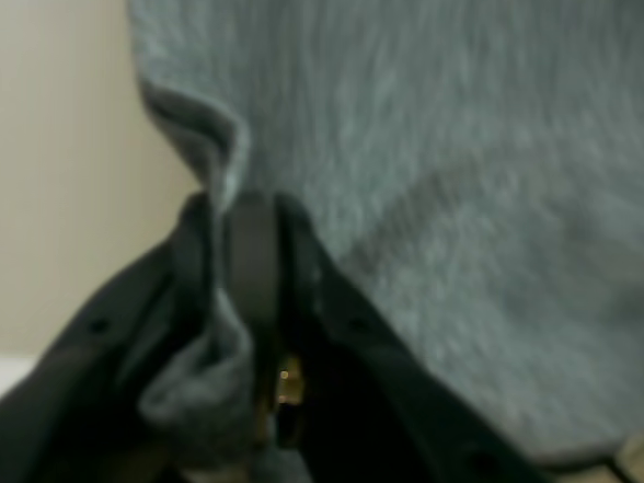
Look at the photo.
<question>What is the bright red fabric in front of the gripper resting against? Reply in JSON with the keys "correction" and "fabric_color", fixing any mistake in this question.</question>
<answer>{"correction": "The fabric is not bright red.", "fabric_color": "grey"}</answer>
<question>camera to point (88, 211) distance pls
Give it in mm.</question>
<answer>156</answer>
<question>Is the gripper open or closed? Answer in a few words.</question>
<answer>Closed, or nearly so</answer>
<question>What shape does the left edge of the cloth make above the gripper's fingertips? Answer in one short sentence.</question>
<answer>It makes a wavy, curved fold.</answer>
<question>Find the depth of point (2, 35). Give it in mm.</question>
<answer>144</answer>
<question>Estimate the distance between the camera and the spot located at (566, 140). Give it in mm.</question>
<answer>161</answer>
